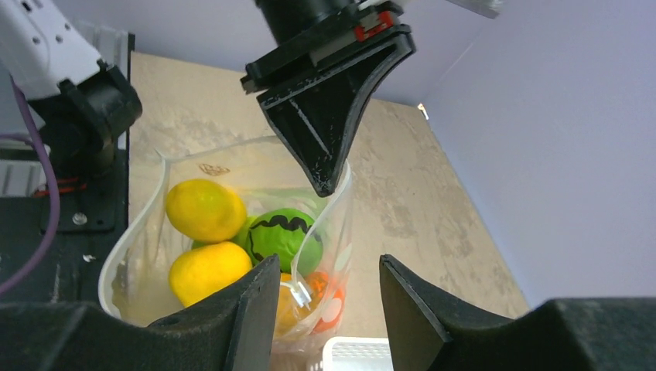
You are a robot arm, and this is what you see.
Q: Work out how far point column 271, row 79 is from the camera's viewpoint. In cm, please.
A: Roughly 20.8 centimeters.
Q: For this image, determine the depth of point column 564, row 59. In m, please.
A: Looks like 0.667 meters.
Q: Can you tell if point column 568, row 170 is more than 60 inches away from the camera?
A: No.
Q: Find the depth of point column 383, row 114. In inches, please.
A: Looks like 33.3 inches.
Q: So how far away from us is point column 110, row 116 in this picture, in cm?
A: It's 34.4 centimeters away.
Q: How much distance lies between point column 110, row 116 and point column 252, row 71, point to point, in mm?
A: I get 236 millimeters.
